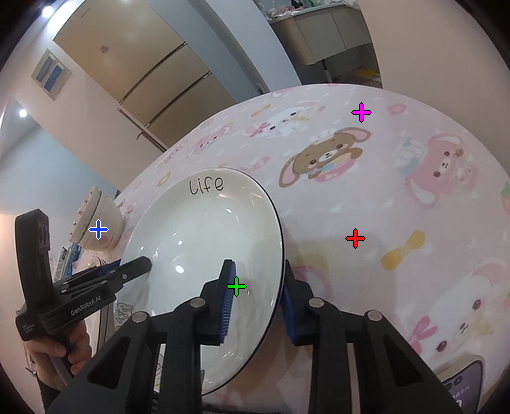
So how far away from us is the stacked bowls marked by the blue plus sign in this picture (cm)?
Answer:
about 26.0 cm
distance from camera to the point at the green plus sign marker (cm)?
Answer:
about 13.4 cm
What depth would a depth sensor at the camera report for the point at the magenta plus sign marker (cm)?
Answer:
about 16.9 cm
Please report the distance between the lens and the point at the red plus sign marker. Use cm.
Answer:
about 11.6 cm
